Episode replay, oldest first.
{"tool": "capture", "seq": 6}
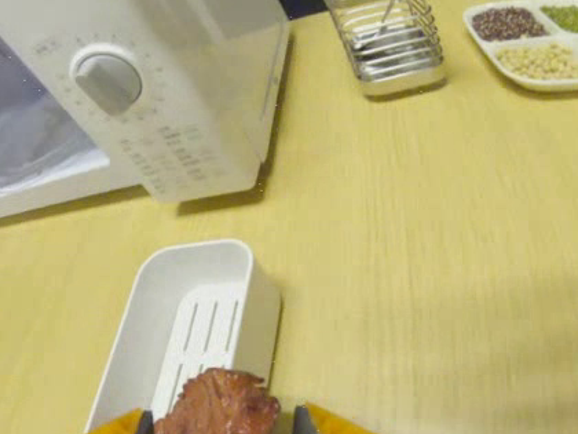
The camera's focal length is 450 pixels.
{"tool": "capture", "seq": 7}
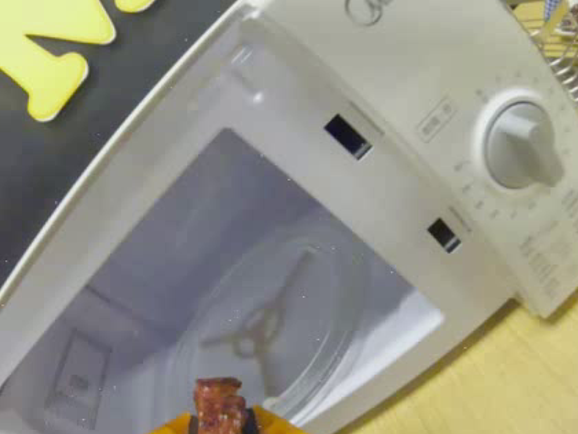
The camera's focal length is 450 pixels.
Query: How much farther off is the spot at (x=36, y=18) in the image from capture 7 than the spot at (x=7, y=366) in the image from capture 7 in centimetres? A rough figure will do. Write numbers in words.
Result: Thirty-two centimetres
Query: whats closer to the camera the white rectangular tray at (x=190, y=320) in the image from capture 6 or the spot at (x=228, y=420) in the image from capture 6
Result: The spot at (x=228, y=420) in the image from capture 6
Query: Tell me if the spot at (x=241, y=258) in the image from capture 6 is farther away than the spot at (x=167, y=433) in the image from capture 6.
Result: Yes
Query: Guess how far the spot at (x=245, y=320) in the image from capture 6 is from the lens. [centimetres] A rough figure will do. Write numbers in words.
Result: Nineteen centimetres
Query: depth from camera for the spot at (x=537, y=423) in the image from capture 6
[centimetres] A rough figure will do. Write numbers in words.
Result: Fifteen centimetres
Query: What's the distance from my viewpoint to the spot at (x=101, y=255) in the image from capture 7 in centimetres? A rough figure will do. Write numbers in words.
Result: Sixteen centimetres
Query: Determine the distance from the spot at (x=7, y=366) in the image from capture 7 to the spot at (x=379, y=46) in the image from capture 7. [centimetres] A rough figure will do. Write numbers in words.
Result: Twenty-three centimetres
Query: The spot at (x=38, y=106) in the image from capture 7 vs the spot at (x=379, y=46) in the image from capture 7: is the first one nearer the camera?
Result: No
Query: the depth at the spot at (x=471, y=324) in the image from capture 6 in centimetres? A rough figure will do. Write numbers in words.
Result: Nineteen centimetres
